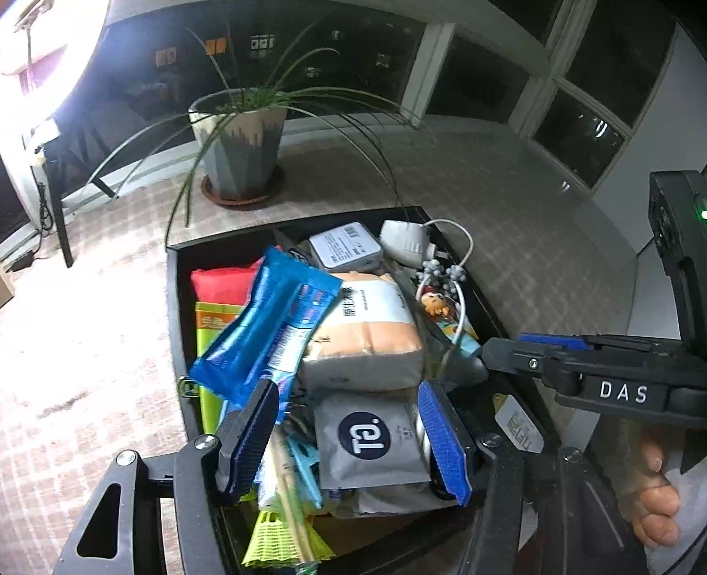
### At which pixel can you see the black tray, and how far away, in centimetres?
(173, 318), 23.2cm

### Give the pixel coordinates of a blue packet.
(265, 323)

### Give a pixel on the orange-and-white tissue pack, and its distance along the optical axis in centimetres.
(364, 337), 20.0cm

